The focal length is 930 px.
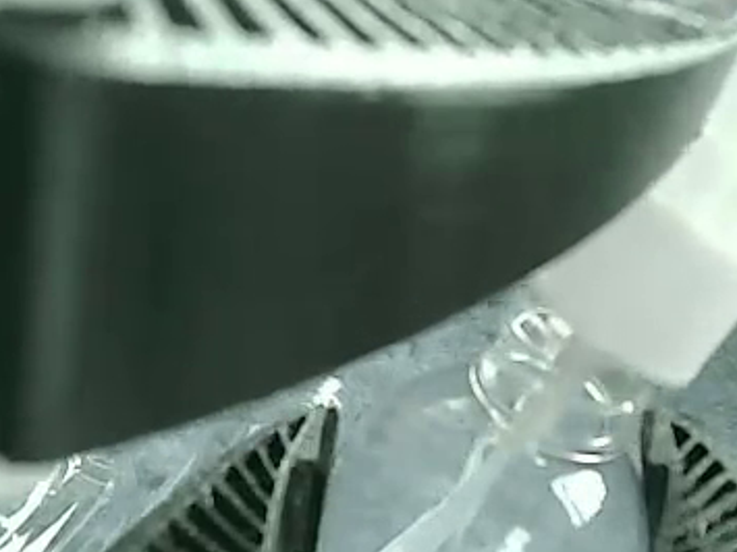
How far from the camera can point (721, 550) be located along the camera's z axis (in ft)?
0.317

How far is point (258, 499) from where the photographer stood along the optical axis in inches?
4.07

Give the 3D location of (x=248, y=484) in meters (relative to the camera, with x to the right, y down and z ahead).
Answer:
(-0.013, 0.023, 0.105)

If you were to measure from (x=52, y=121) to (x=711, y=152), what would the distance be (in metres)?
0.066

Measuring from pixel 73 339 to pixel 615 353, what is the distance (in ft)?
0.208

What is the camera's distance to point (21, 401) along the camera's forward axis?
53mm

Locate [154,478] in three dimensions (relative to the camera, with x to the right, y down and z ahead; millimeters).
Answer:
(-54, 51, 244)

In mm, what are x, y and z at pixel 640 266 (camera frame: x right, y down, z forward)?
(28, -1, 94)

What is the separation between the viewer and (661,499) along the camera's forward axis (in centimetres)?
10.9

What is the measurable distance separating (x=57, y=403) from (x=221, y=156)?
0.66 inches

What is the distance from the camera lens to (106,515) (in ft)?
0.767

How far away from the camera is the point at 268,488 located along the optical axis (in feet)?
0.347

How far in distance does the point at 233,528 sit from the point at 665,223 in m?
0.054

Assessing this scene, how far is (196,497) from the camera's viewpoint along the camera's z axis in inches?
3.92

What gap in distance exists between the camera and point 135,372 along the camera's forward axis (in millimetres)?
52

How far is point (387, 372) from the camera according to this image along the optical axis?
0.931 feet

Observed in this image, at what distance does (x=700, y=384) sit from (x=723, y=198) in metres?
0.227
